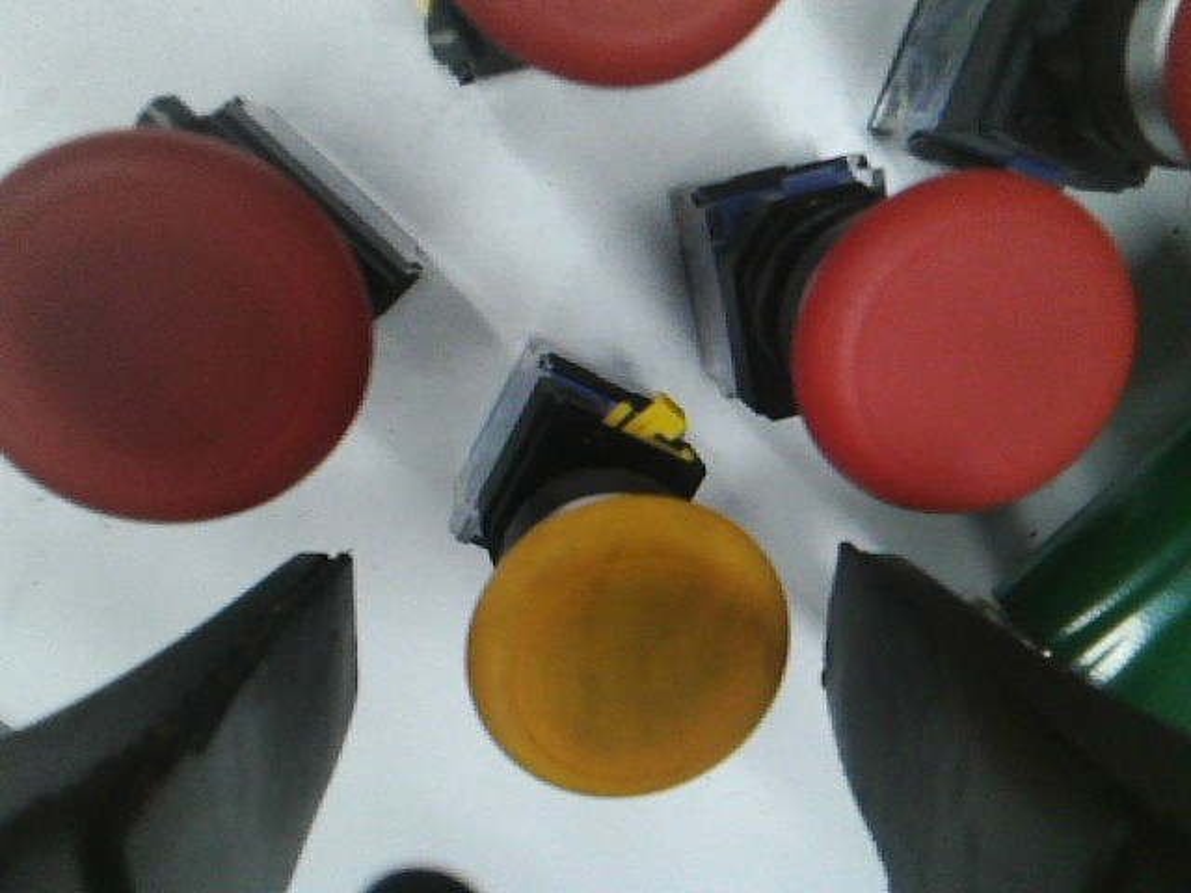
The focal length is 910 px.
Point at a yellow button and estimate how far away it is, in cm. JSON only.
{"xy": [626, 650], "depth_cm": 10.5}
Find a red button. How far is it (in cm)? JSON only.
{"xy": [188, 320], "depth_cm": 8.8}
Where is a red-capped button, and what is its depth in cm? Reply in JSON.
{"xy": [598, 41], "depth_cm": 8.6}
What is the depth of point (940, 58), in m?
0.149
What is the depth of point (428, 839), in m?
0.198
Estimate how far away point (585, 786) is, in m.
0.109
